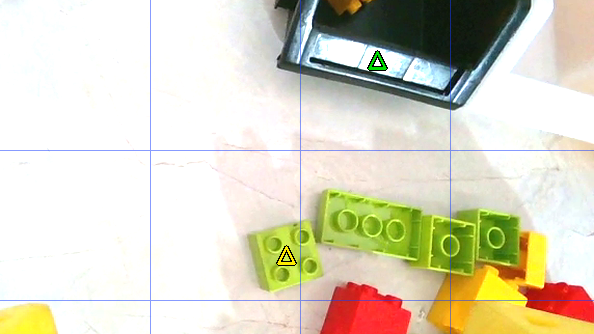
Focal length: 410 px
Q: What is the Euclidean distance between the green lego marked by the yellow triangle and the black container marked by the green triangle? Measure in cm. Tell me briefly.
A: Close to 12.1 cm.
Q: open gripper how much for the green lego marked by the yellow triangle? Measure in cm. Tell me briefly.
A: Around 3.5 cm across.
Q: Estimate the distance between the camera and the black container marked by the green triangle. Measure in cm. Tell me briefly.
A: 23.0 cm or so.
